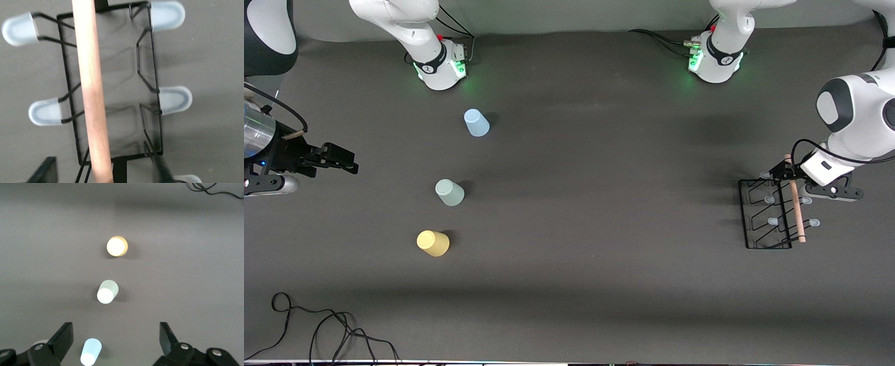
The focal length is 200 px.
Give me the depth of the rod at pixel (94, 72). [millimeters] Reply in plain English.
It's roughly 124mm from the lens.
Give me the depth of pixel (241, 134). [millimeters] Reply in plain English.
It's roughly 316mm from the lens.
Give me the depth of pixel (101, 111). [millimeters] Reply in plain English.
It's roughly 129mm from the lens.
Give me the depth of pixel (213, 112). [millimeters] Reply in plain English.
It's roughly 311mm from the lens.
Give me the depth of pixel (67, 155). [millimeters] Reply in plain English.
It's roughly 320mm from the lens.
